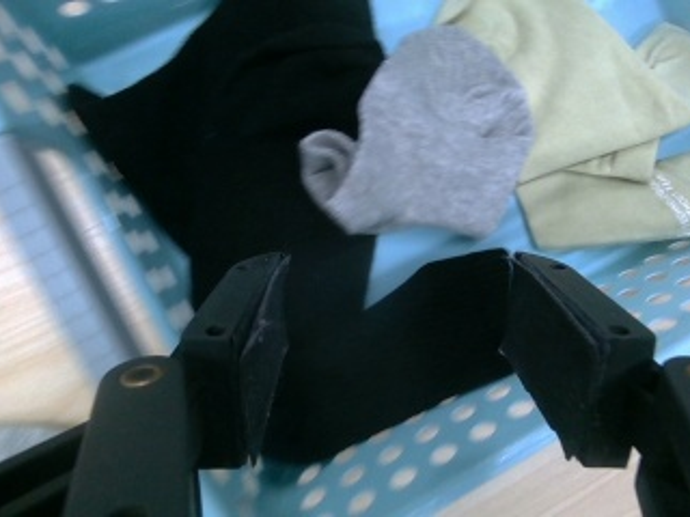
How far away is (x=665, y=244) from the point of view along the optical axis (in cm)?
22.0

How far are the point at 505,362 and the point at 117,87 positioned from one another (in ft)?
0.632

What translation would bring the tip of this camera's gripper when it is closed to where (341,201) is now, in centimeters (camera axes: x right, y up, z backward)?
(-1.2, 2.7, -5.0)

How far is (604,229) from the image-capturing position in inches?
8.31

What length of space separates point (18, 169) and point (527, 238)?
201 mm

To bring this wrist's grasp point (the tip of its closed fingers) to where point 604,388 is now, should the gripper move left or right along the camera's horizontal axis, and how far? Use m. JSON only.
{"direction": "right", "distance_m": 0.029}

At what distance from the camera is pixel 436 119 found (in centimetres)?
19.1

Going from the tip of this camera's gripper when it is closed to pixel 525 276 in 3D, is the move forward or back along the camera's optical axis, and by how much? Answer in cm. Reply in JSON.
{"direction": "back", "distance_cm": 1.8}

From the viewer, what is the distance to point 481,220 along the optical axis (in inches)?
7.89

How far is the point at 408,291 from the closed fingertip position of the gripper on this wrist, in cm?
9.8

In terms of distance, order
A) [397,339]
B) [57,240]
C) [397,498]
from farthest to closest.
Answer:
[397,339] → [397,498] → [57,240]

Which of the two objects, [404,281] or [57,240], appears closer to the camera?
[57,240]

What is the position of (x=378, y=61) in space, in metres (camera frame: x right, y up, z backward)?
(0.014, 0.082, -0.193)

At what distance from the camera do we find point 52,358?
196 millimetres

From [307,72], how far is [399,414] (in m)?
0.139

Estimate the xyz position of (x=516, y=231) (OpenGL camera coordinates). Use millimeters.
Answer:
(82, 13, -224)

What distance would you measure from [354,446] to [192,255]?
3.84 inches

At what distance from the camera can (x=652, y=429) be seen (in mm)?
67

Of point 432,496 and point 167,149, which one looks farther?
point 167,149

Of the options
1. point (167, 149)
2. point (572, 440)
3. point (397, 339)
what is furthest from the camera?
point (397, 339)

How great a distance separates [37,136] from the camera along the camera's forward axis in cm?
13.0

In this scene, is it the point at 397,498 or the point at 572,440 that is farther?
the point at 397,498

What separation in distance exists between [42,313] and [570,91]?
0.815 ft

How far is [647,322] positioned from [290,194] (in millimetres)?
143

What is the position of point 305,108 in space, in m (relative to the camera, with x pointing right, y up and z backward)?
(-0.016, 0.060, -0.188)

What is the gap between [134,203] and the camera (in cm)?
17.8

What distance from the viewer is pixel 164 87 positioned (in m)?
0.173
